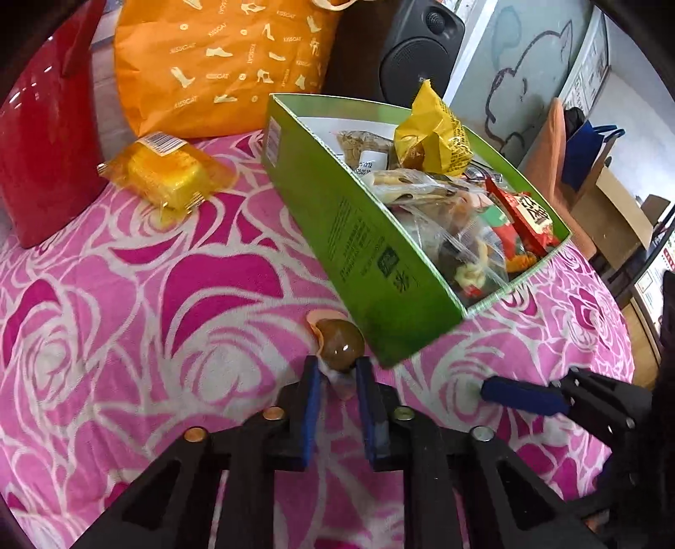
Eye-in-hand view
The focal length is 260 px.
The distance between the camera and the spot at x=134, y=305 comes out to 11.2 centimeters.
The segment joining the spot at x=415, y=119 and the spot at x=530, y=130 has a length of 111.5 centimeters.
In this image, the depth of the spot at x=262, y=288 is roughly 14.3 centimeters.
